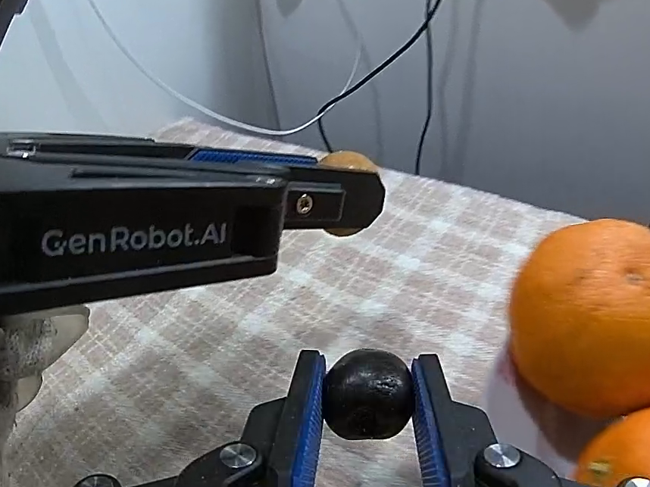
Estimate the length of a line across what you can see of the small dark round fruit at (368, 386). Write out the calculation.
Physical span ≈ 2.4 cm
Edges: (368, 348), (368, 440)
Apparent span = 440 - 348 = 92 px
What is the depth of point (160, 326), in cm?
24.0
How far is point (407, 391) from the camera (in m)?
0.112
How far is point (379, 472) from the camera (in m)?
0.174
